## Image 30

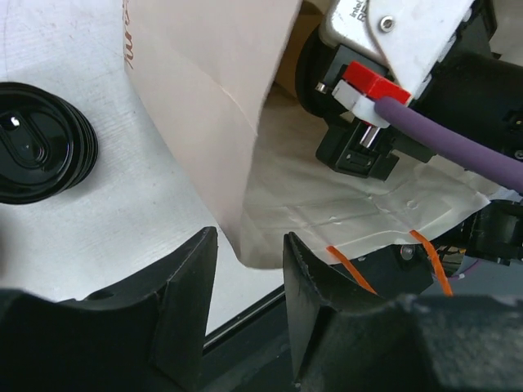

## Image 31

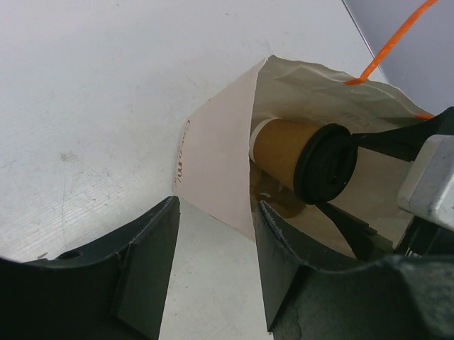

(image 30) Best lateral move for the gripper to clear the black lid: right.
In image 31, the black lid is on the right.
